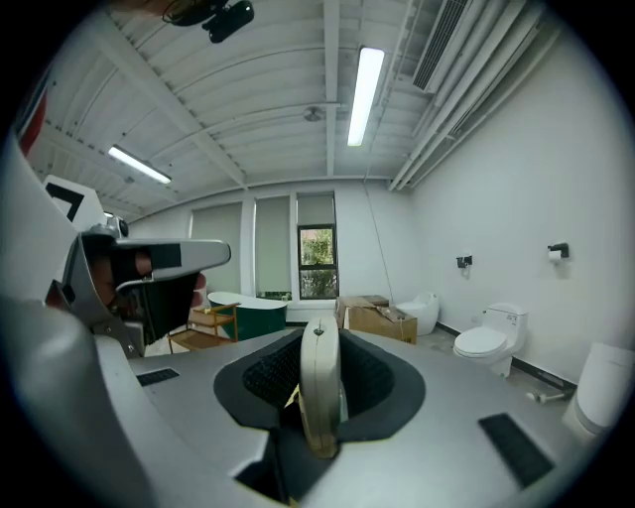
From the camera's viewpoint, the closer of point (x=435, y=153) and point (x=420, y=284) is point (x=435, y=153).
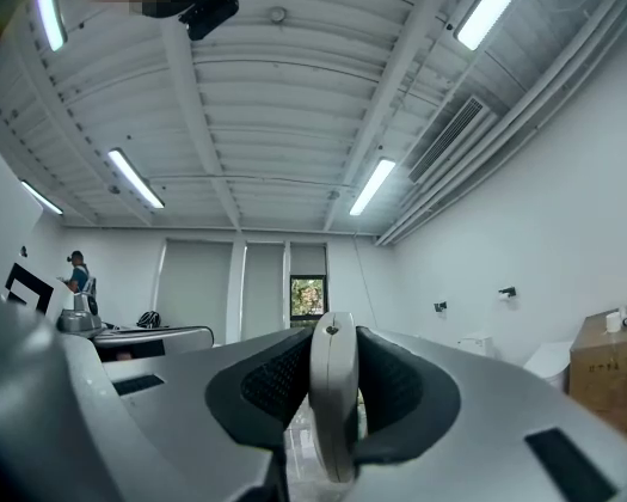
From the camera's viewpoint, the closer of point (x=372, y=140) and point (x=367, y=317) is point (x=372, y=140).
